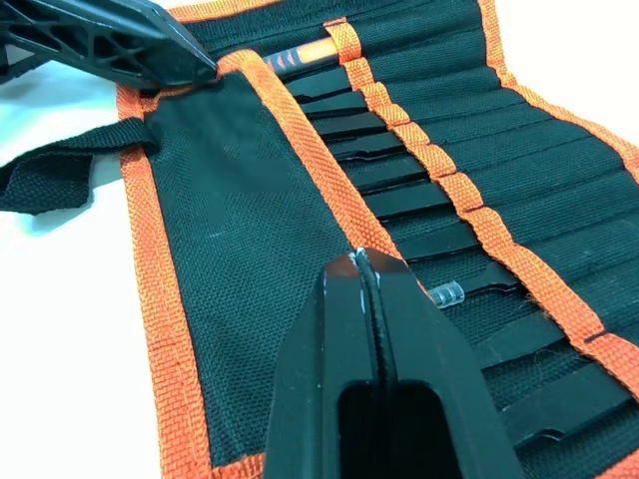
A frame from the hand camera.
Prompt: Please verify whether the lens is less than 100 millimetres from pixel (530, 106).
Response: nope

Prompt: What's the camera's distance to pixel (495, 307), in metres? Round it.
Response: It's 0.10 metres away.

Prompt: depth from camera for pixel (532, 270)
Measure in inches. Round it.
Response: Approximately 4 inches.

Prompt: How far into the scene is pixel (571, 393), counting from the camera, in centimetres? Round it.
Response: Depth: 9 centimetres.

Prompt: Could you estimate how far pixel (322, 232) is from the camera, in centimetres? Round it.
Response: About 11 centimetres.

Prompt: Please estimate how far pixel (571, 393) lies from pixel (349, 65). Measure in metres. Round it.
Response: roughly 0.14 metres

